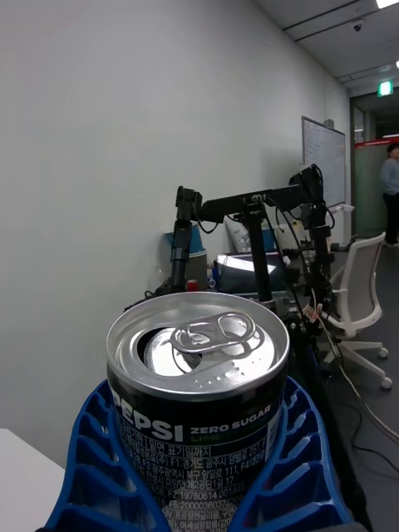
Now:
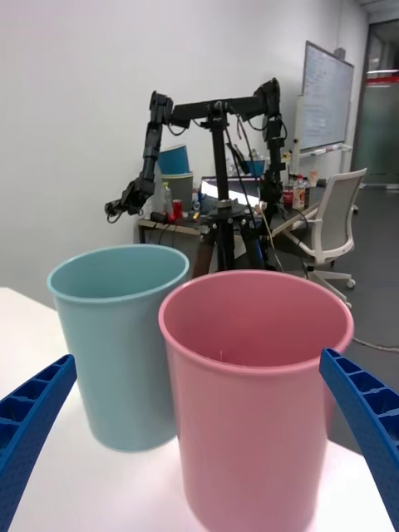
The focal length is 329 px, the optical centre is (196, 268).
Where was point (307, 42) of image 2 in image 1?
[303, 117]
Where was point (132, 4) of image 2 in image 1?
[139, 97]
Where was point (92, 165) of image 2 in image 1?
[103, 251]
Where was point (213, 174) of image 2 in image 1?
[224, 247]
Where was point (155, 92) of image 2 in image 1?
[181, 188]
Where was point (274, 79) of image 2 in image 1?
[315, 165]
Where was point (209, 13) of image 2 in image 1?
[210, 99]
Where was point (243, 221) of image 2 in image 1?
[293, 325]
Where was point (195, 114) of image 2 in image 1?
[229, 208]
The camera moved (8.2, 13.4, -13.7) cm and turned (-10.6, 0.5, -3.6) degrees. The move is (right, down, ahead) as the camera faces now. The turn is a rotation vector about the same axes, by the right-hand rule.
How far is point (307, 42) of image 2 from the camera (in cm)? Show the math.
Match in image 1: (303, 117)
Lens distortion: too large to triangulate
Estimated depth ≈ 278.3 cm
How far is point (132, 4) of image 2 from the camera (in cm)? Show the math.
Match in image 1: (139, 97)
Lens distortion: too large to triangulate
Estimated depth ≈ 164.4 cm
